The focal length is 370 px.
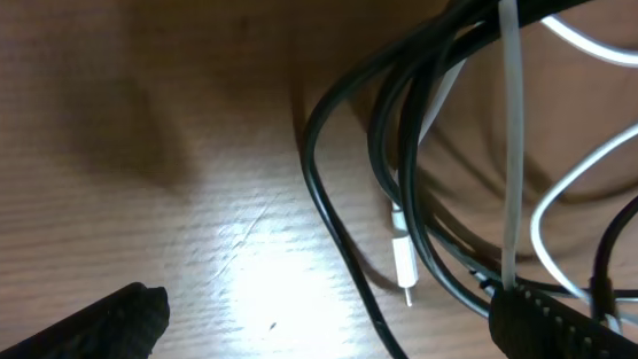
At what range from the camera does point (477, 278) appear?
0.501 feet

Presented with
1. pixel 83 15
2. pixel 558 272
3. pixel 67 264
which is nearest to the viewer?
pixel 83 15

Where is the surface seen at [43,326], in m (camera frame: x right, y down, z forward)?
(-0.099, 0.053, 0.137)

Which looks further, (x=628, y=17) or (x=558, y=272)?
(x=558, y=272)

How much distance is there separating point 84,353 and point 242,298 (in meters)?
0.072

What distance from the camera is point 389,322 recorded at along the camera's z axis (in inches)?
6.09

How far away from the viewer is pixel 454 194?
0.141m

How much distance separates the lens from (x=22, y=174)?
0.121 m

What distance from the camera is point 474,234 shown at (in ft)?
0.484

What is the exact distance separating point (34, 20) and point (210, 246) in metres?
0.086

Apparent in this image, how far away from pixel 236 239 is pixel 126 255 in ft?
0.125

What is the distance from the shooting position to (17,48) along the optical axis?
110 millimetres

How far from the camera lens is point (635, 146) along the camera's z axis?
0.145 metres

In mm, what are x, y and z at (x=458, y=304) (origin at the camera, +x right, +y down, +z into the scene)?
(59, 53, 157)

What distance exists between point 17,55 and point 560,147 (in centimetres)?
18.6

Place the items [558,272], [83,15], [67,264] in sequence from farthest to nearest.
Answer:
[558,272], [67,264], [83,15]

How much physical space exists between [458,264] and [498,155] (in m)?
0.047

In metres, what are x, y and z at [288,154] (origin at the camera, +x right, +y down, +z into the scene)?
(-0.010, -0.009, 0.129)

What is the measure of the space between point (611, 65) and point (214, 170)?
5.90 inches

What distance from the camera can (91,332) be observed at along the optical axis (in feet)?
0.250

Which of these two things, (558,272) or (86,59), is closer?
(86,59)

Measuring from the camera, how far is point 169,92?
0.119 m
